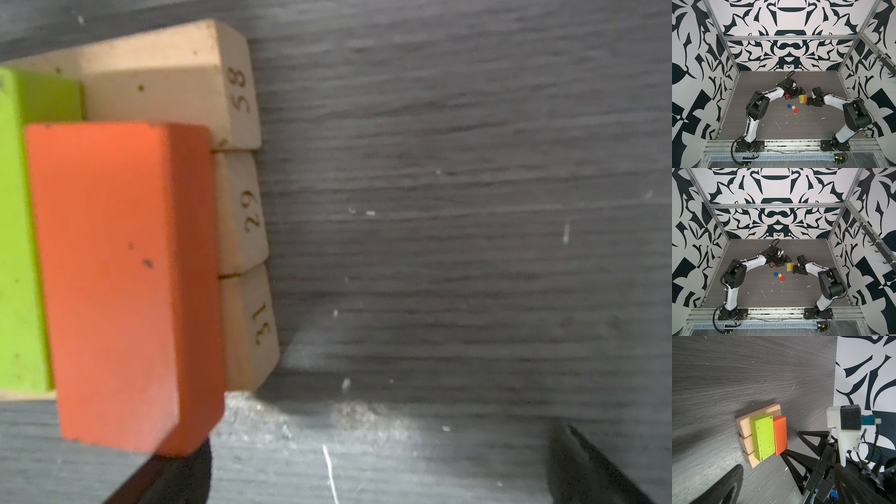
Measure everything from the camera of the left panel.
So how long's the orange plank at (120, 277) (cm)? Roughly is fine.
6
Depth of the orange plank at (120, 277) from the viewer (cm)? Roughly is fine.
8
